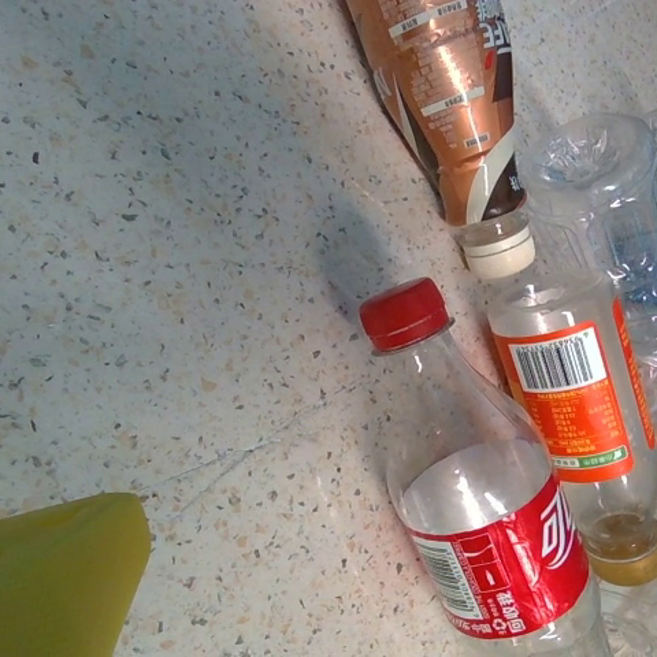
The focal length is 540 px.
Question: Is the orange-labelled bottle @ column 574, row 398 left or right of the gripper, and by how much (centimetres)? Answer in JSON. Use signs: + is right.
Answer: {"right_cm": 7.0}

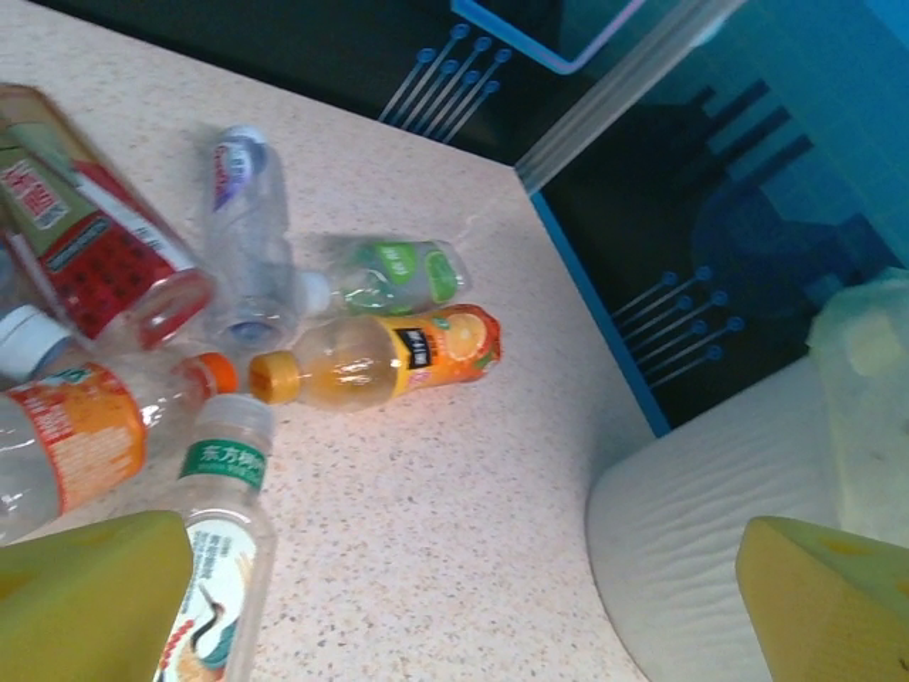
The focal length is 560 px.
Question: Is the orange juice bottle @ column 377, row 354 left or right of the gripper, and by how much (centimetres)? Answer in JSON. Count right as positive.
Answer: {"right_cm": -5.6}

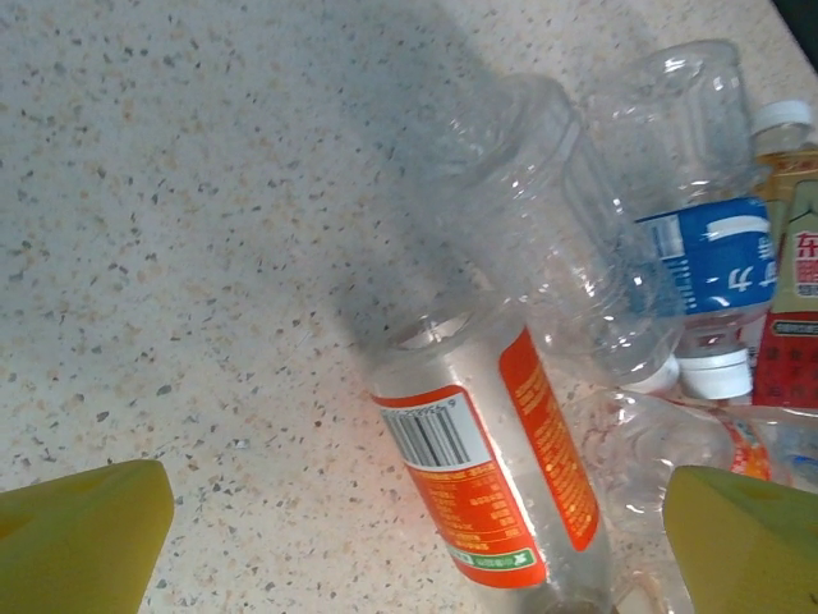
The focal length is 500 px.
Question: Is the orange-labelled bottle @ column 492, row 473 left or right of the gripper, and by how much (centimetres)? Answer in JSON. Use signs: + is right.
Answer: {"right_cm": 2.3}

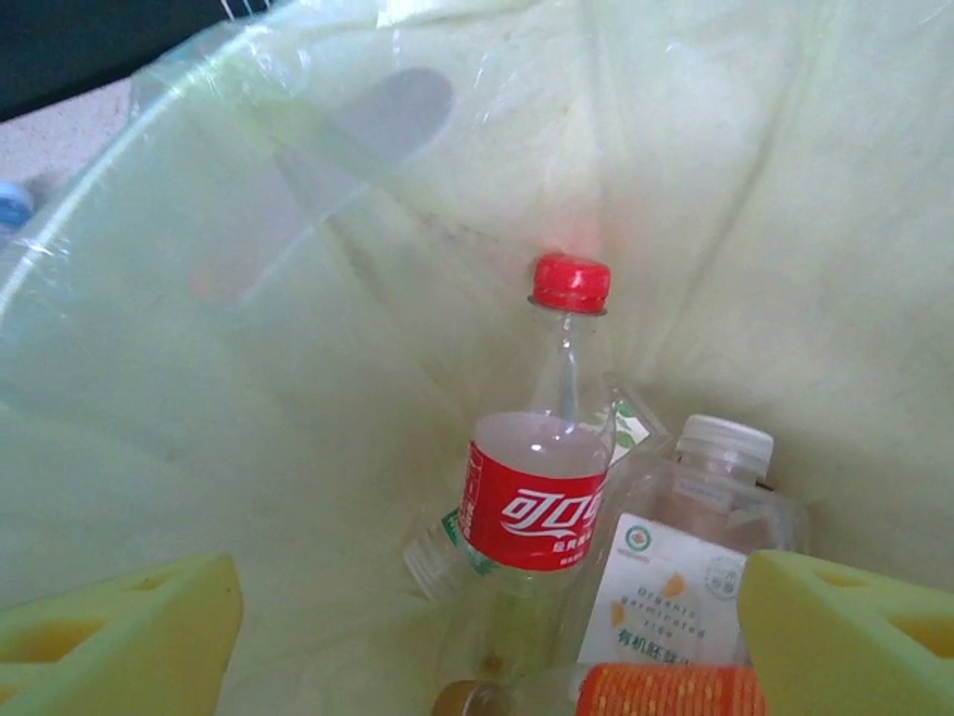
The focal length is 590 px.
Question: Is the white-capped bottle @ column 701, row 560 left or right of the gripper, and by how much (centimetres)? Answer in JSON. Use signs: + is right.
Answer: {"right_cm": 9.3}

